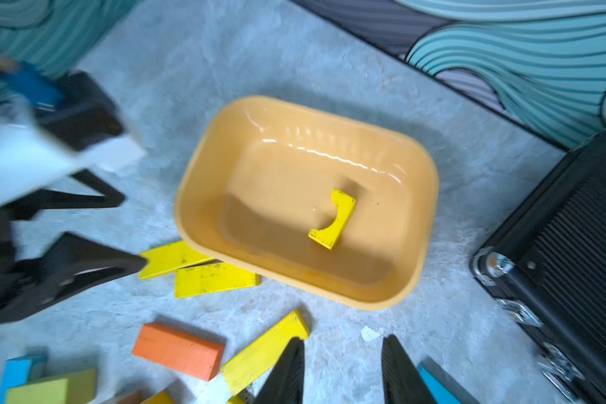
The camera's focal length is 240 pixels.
[request] Relative to the short yellow block at [171, 257], does the gripper go away from or toward it when sliding slightly right in the camera's view?
[reply] away from
[request] On a slide of this picture viewed from its printed side, which way from the yellow arch block at [325, 236] is the short yellow block at [171, 257], right or left?
[reply] left
